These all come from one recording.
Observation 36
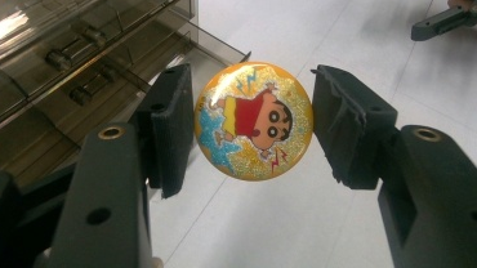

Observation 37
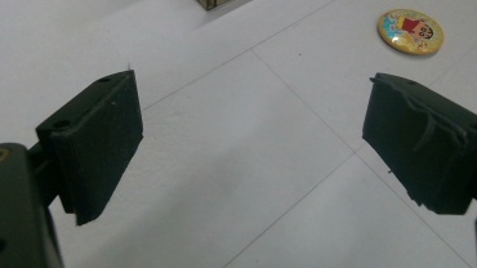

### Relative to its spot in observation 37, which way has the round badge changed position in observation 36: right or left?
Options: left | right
left

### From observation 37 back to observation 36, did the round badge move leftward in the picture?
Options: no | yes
yes

